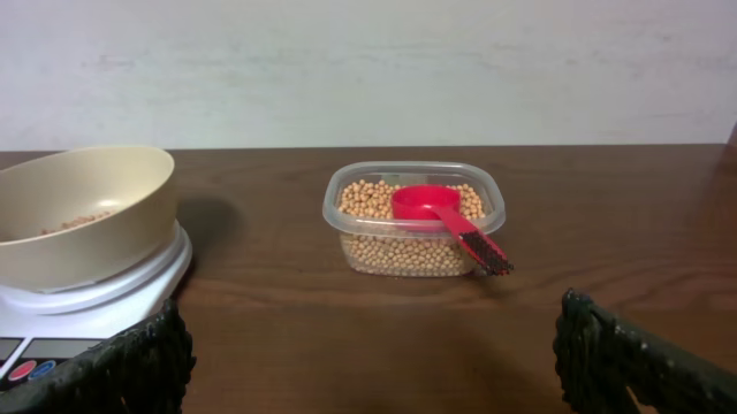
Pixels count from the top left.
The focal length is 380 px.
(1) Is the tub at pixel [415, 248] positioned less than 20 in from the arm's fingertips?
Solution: yes
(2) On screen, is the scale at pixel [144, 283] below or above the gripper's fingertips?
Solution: The scale at pixel [144, 283] appears above the gripper's fingertips in the picture.
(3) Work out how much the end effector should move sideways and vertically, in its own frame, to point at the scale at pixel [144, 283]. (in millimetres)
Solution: It's 189 mm left and 121 mm down.
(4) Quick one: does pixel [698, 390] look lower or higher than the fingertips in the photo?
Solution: Pixel [698, 390] is lower in the photo.
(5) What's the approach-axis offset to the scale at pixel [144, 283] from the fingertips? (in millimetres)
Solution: That'd be 187 mm.
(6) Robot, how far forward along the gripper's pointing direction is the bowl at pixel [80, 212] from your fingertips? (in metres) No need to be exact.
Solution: 0.26 m more.
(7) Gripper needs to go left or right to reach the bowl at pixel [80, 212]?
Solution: Pretty sure it's left.
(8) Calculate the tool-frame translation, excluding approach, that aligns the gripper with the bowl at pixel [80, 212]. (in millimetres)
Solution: Move the gripper 288 mm left and 90 mm down.
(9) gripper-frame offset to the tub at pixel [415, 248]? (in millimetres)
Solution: The TCP reaches the tub at pixel [415, 248] after a tool-frame translation of 41 mm right, 95 mm down and 202 mm forward.
